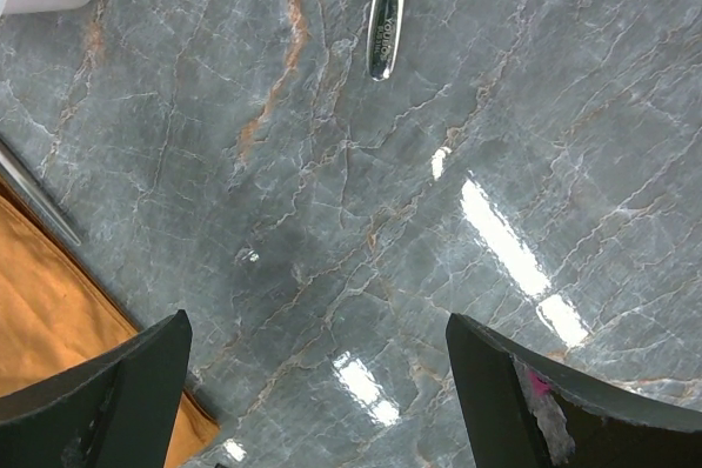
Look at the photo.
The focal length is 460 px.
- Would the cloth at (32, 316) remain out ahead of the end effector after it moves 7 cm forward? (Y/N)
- Y
